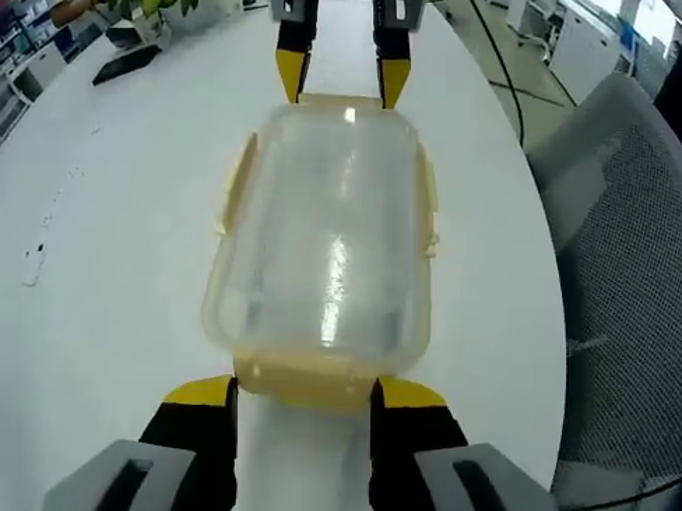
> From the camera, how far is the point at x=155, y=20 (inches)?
15.9
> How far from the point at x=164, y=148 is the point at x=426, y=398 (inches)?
13.9
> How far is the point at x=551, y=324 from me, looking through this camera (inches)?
8.2
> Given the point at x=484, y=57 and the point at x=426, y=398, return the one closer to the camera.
point at x=426, y=398
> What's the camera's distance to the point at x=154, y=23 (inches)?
16.1
